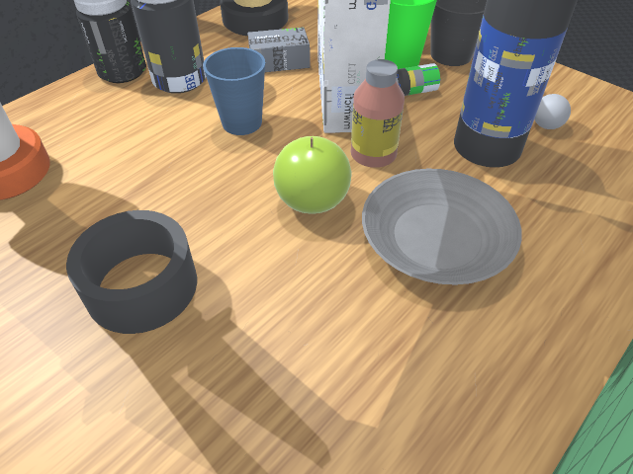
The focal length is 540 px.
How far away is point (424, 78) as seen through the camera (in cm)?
65.8

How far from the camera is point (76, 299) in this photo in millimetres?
477

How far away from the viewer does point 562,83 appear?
697mm

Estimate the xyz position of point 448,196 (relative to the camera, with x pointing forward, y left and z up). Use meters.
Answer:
(0.548, -0.134, 0.042)

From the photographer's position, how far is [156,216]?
0.477 m

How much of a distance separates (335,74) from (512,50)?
178 millimetres

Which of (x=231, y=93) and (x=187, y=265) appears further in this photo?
(x=231, y=93)

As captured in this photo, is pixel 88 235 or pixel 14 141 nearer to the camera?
pixel 88 235

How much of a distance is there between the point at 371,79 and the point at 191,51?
24.8 centimetres

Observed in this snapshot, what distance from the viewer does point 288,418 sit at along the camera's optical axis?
406 mm

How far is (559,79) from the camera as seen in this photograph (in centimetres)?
70.3

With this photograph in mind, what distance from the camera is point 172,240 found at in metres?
0.471

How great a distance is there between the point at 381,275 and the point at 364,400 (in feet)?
0.402

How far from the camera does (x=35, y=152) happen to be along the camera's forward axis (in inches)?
22.04

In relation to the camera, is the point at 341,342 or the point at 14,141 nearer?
the point at 341,342

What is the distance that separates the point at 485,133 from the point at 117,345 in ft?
1.342

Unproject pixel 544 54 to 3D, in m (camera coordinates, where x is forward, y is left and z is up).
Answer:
(0.491, -0.207, 0.166)
